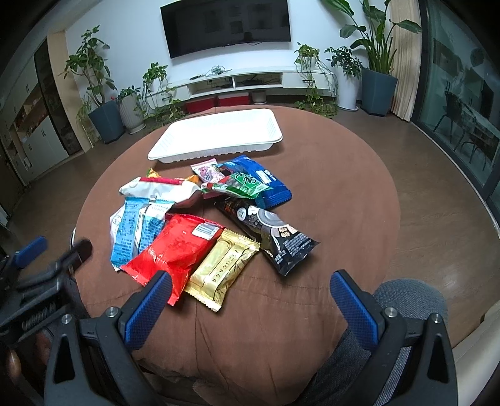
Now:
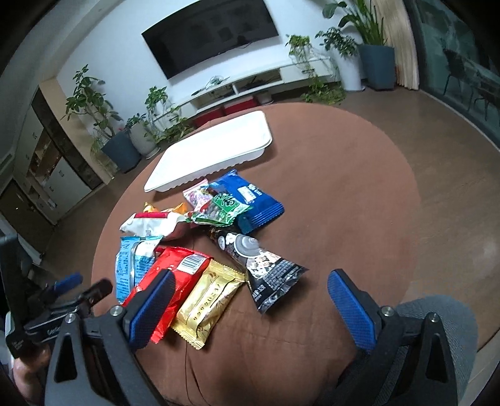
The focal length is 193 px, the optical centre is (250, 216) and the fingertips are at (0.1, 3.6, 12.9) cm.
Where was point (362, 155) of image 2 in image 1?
[359, 166]
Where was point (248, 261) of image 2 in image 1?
[272, 230]
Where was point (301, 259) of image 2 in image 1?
[311, 236]
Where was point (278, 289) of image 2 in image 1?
[295, 256]
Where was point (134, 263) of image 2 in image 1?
[142, 223]
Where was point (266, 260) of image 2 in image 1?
[286, 231]
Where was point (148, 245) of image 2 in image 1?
[160, 207]
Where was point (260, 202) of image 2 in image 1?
[275, 186]
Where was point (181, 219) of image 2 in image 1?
[198, 188]
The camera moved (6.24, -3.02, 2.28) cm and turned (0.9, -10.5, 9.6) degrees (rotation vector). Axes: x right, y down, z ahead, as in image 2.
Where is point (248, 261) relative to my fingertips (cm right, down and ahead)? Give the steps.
Match in image 1: (272, 230)
Lens distortion: small
With the camera's turn undone = (272, 230) rotated by (-0.9, 10.5, -9.6) degrees = (311, 227)
Parallax in x = 311 − 248 = 63 px
Pixels from centre = 311 − 250 = 61 px
Depth = (focal length × move right − pixels from centre × move ahead) ÷ parallax = (193 × 6.24 − 61 × 2.28) ÷ 63 = (1204.32 − 139.08) ÷ 63 = 1065.24 ÷ 63 = 16.9 cm
Right of the camera = (x − centre x) × depth ÷ focal length = (248 − 250) × 16.9 ÷ 193 = -0.2 cm
Down from the camera = (y − centre y) × depth ÷ focal length = (261 − 216) × 16.9 ÷ 193 = 3.9 cm
Offset = (right, down, depth) − fingertips = (-0.2, 3.9, 16.9) − (0.1, 3.6, 12.9) = (-0.3, 0.3, 4.0) cm
Between the fingers? no
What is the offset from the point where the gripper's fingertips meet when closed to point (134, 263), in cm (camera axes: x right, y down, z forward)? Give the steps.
Match in image 1: (142, 223)
Lens distortion: too large to triangulate
Depth ≈ 21.7 cm
Right of the camera ≈ -15.4 cm
Down from the camera ≈ 6.2 cm
Offset = (right, down, depth) − fingertips = (-15.4, 6.2, 21.7) − (0.1, 3.6, 12.9) = (-15.5, 2.6, 8.8) cm
Between the fingers? no
